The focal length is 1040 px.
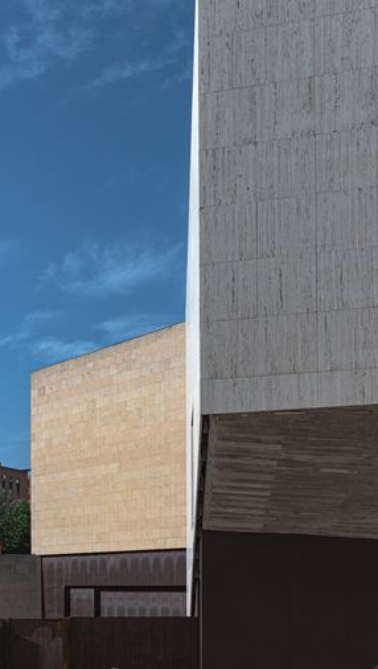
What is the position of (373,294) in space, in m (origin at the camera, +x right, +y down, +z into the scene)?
(2.14, -0.47, 12.03)

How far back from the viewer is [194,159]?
1639 centimetres

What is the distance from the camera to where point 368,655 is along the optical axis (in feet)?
59.7

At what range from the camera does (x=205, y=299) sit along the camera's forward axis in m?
12.8

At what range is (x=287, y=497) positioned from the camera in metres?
15.9

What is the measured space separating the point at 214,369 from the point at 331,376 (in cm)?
144

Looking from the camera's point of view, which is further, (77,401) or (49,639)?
(77,401)

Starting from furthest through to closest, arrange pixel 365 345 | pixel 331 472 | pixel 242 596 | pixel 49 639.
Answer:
pixel 49 639, pixel 242 596, pixel 331 472, pixel 365 345

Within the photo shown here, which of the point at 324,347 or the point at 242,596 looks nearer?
the point at 324,347

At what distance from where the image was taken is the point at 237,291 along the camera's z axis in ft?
41.4

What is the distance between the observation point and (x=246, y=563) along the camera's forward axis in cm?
1815

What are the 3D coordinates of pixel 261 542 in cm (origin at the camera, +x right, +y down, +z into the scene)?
(126, 365, 1819)

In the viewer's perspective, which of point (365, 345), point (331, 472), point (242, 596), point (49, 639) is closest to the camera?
point (365, 345)

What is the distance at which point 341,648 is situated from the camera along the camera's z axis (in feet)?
59.7

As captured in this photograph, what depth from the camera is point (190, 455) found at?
22.2m

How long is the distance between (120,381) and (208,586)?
17.2m

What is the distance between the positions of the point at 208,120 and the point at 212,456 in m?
4.60

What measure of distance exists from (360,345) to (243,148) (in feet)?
9.29

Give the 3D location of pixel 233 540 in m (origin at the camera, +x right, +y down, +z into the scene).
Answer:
(0.77, 3.59, 18.14)

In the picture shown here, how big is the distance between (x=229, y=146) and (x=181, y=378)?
19.9 metres

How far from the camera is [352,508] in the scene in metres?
16.2

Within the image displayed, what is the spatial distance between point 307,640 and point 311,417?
7227mm

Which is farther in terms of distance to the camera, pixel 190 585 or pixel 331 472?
pixel 190 585
